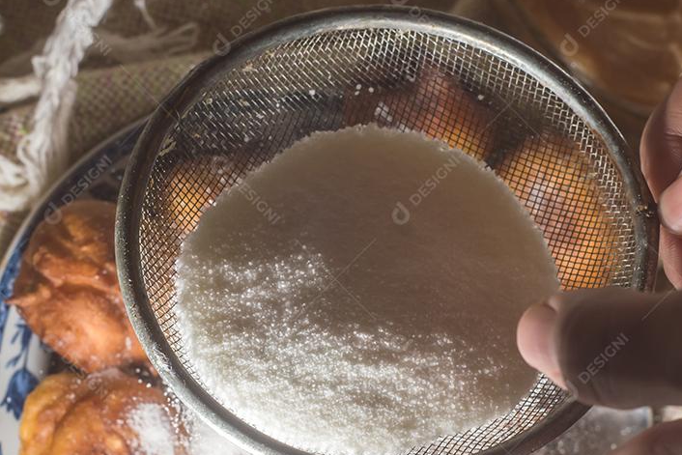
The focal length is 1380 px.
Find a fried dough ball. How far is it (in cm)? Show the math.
Pixel: (77, 289)
Opposite edges: (61, 208), (95, 371)
Size in pixels = √((95 - 61)² + (371 - 208)²) = 167 px
Actual size ≈ 4.8 cm
Depth = focal length · actual size / size in pixels = 1380 · 4.8 / 167 = 39.7 cm
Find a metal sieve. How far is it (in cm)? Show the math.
Pixel: (388, 94)
Opposite edges: (126, 178), (651, 203)
Size in pixels = √((651 - 126)² + (203 - 178)²) = 526 px
Actual size ≈ 14.2 cm
Depth = focal length · actual size / size in pixels = 1380 · 14.2 / 526 = 37.3 cm
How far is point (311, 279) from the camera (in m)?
0.335
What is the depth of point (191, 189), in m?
0.373
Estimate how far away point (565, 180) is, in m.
0.381
